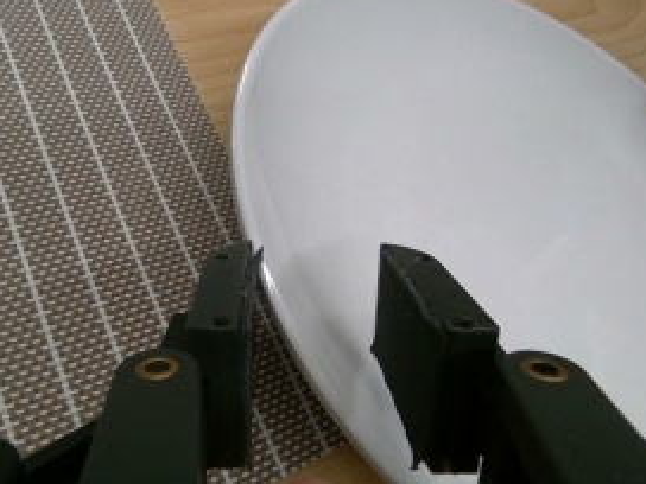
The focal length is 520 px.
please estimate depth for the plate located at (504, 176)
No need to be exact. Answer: 20 cm
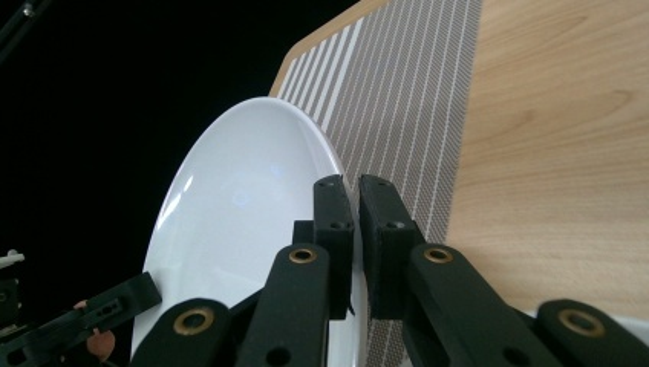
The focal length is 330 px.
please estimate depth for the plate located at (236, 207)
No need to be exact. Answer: 21 cm
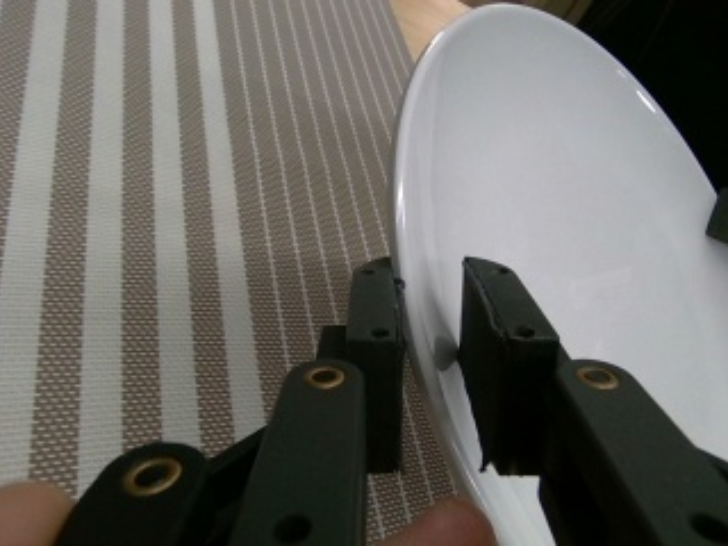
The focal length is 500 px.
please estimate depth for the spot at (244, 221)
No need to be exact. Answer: 22 cm
